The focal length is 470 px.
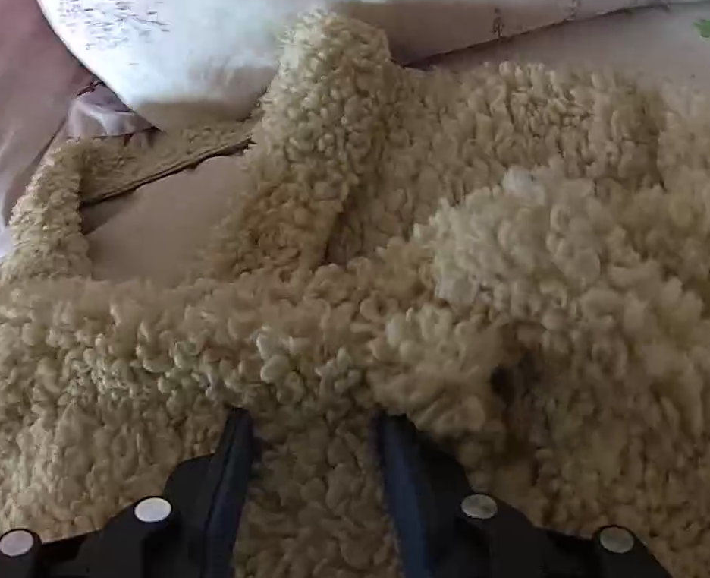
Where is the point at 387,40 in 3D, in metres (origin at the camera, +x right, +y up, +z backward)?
(0.016, 0.112, -0.190)

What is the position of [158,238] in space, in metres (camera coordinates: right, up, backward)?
(-0.092, 0.024, -0.205)

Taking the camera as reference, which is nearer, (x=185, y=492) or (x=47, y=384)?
(x=185, y=492)

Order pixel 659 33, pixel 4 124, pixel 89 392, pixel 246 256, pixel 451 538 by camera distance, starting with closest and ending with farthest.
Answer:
pixel 451 538 < pixel 89 392 < pixel 246 256 < pixel 659 33 < pixel 4 124

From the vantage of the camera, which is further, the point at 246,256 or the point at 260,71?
the point at 260,71

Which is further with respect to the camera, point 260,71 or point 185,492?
point 260,71

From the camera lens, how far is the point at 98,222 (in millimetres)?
235

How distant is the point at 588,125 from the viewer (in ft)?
0.425

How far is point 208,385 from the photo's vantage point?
0.353 feet

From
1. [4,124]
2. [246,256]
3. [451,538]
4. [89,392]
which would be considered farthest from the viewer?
[4,124]

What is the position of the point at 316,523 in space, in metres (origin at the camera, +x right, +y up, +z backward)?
(-0.008, -0.054, -0.098)

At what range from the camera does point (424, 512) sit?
7.4 centimetres

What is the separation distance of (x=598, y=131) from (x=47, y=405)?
19.0 centimetres

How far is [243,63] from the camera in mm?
205

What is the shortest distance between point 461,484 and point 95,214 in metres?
0.246

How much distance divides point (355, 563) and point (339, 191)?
0.111 meters

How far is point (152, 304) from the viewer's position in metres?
0.117

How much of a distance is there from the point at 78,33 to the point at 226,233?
16.7cm

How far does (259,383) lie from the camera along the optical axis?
10.5 cm

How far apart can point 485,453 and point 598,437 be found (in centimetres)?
2.5

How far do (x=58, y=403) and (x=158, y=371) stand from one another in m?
0.040

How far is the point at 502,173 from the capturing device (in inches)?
5.41

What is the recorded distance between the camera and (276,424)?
0.107 meters
